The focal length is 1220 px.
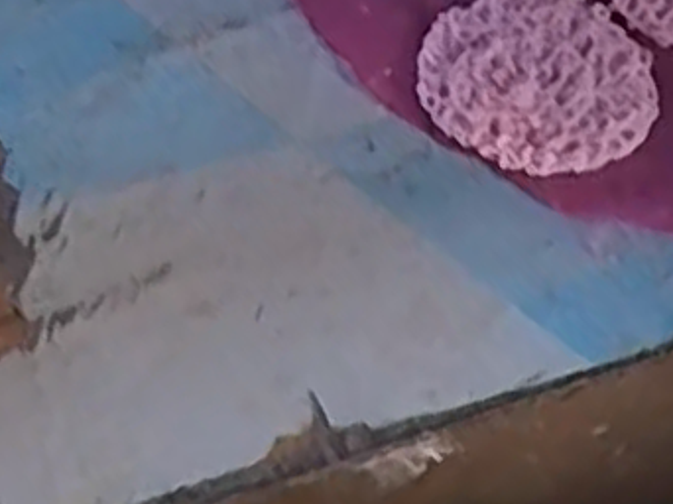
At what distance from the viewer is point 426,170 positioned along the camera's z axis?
411mm

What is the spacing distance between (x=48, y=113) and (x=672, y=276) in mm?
216

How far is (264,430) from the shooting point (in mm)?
356

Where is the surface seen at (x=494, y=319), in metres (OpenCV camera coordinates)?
(0.048, 0.021, 0.377)

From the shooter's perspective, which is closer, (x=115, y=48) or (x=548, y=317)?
(x=548, y=317)

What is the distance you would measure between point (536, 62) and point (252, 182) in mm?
106

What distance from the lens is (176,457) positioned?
0.350 m

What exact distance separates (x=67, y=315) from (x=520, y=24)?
187mm

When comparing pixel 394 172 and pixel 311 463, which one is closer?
pixel 311 463

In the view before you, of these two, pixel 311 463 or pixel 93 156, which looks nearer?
pixel 311 463

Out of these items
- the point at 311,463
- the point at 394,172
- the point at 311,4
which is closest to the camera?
the point at 311,463

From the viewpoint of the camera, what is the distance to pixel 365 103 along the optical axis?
422mm

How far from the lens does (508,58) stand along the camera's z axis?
0.421 meters

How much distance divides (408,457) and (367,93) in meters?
0.134

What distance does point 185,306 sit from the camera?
1.250 feet

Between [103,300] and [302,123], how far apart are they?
0.096 meters

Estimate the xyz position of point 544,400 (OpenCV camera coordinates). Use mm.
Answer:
(60, 43, 359)

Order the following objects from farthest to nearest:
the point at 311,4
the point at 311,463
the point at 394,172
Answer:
1. the point at 311,4
2. the point at 394,172
3. the point at 311,463

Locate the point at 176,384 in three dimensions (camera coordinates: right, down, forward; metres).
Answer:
(-0.048, 0.039, 0.366)

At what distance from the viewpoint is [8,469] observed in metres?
0.346

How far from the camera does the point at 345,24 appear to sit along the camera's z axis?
443 millimetres

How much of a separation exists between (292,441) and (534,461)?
0.274 ft

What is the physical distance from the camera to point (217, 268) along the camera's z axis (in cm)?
38.9
